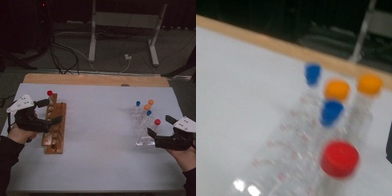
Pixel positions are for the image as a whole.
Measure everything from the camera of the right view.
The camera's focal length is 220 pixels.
<question>which is nearer, the red-capped tube near (340, 159) or the surface at (364, 63)</question>
<answer>the red-capped tube near (340, 159)</answer>
<question>If you measured from the camera, would the surface at (235, 0) or the surface at (329, 187) be closer?</question>
<answer>the surface at (329, 187)</answer>
<question>am i right that the surface at (291, 38) is further from camera than the surface at (209, 31)</question>
<answer>yes</answer>
<question>How far away does the surface at (312, 195) sit from the point where this was shot?</question>
<answer>6.6 inches</answer>
